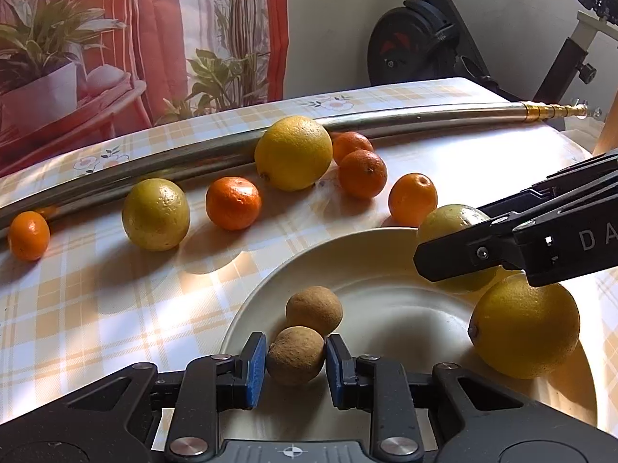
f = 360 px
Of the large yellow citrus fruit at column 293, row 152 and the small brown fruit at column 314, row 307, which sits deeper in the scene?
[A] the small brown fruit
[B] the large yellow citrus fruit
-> B
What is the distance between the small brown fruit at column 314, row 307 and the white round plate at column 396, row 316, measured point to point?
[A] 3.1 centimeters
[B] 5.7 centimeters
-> B
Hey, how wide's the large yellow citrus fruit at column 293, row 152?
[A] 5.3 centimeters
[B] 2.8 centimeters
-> A
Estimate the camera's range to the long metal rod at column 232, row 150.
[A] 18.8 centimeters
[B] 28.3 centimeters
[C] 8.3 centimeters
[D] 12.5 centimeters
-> B
